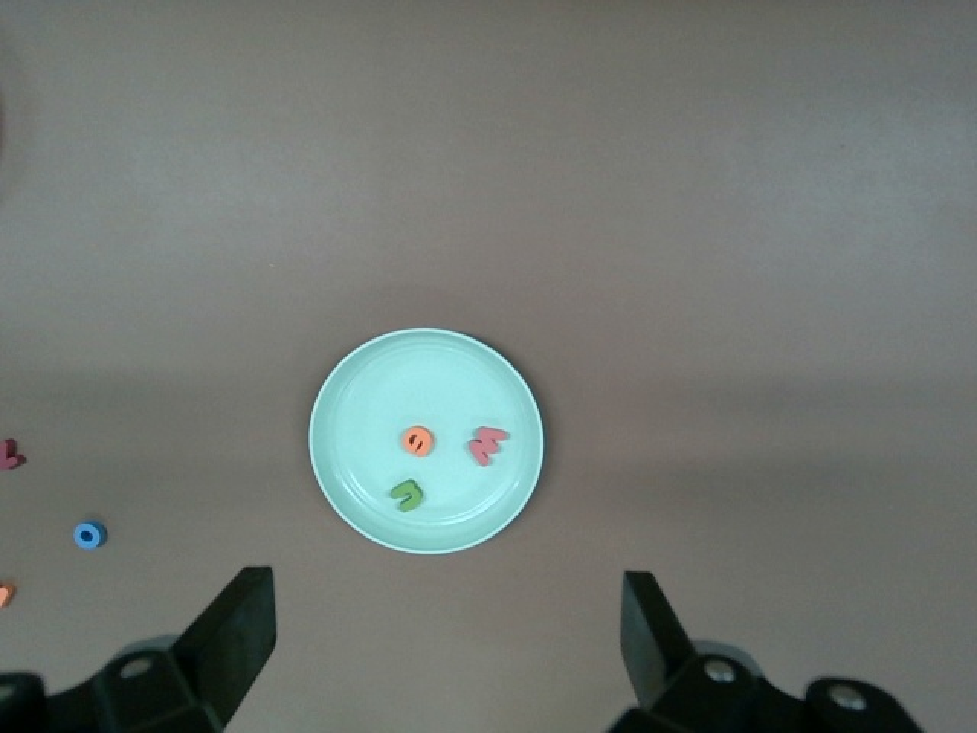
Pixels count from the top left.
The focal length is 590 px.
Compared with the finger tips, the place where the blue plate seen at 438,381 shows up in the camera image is higher.
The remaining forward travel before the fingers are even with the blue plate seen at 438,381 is 0.345m.
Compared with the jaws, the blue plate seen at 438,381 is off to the left.
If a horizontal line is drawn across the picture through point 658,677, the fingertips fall above it.
